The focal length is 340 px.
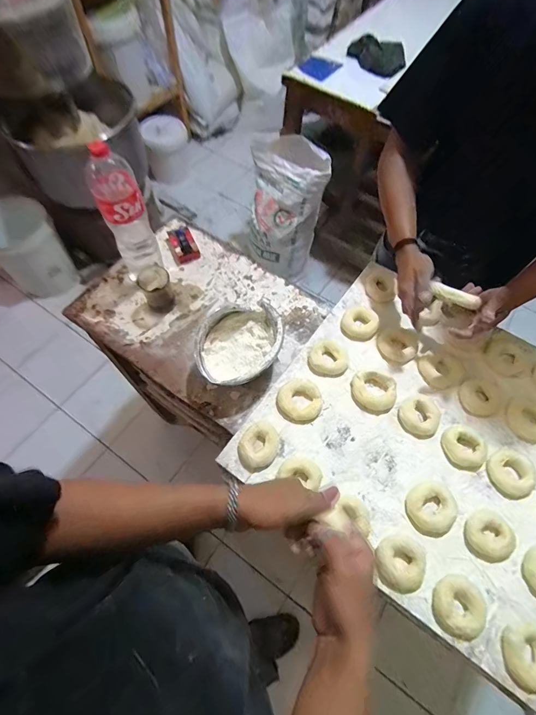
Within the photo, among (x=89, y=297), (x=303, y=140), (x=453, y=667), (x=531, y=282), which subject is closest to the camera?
(x=531, y=282)

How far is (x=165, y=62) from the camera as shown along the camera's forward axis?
2.17 meters

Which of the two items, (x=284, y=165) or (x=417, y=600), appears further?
(x=284, y=165)

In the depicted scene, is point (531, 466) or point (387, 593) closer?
point (387, 593)

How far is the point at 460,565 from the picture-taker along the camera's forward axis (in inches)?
21.44

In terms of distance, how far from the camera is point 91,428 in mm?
1657

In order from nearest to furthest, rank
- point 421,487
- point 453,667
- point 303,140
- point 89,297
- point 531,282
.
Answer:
point 421,487, point 531,282, point 89,297, point 453,667, point 303,140

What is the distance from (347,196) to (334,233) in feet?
0.63

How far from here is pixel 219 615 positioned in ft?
1.27

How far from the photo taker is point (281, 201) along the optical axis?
1516 millimetres

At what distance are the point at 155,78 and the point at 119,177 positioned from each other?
2.08m

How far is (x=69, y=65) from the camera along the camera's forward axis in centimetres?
140.8

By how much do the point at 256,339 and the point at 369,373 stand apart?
250 mm

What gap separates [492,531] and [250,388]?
1.598ft

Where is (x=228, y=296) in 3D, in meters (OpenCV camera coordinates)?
(-0.098, -0.153, 0.853)

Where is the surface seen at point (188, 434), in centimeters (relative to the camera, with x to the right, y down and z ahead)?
(-34.1, 33.1, 147.0)

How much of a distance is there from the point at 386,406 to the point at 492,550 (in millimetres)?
271

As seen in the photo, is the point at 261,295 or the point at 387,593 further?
the point at 261,295

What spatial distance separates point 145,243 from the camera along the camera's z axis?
793mm

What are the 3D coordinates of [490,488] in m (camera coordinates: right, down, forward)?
(0.385, 0.226, 0.597)

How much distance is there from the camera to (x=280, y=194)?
1.53m

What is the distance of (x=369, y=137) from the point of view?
1541mm

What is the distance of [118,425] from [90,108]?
1537mm
